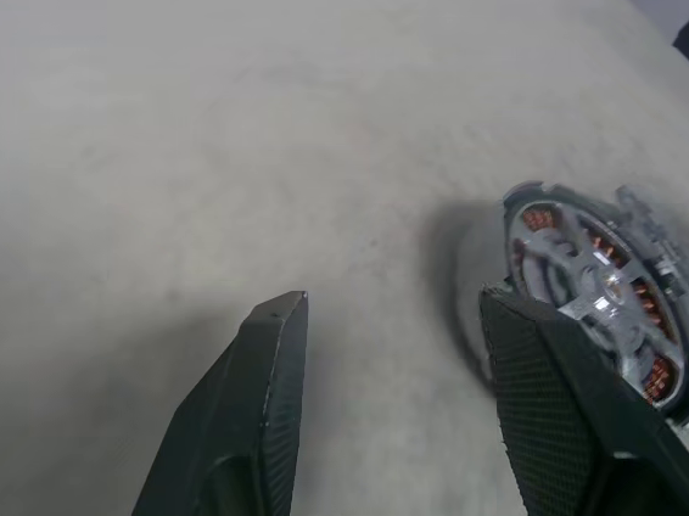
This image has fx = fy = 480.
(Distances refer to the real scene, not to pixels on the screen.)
Compute the norm of the vector from the spot at (527, 320) to the spot at (605, 152). Answer: around 27.3 cm
quick check: the spot at (605, 152) or the spot at (527, 320) closer to cam? Answer: the spot at (527, 320)
Figure out whether the spot at (77, 396) or the spot at (84, 211) is nearer the camera. Answer: the spot at (77, 396)
please estimate depth for the spot at (302, 128) Answer: around 18.1 cm
How far is the spot at (301, 318) from me, looking through this camera? Answer: around 10.8 cm
Find the depth of the spot at (416, 433). Answer: around 12.9 cm
need distance the spot at (84, 211) to the spot at (77, 396) Answer: around 5.0 cm
